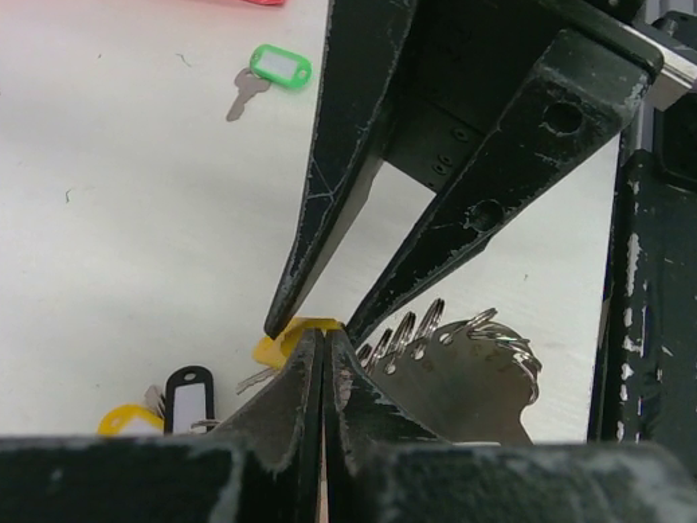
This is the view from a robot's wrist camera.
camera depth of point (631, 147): 369mm
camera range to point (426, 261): 147mm
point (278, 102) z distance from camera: 354mm
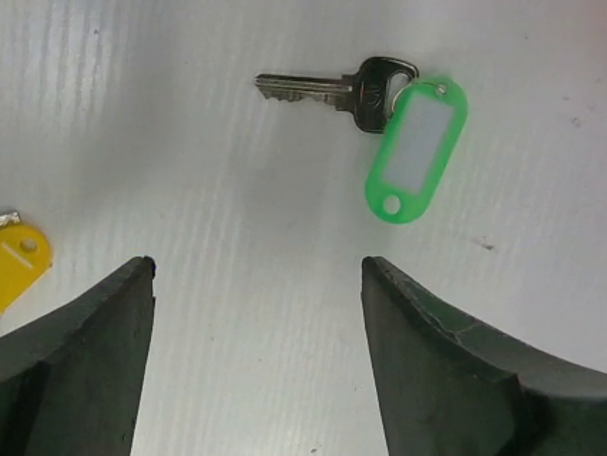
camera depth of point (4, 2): 167mm
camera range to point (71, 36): 172mm
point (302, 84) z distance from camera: 180mm
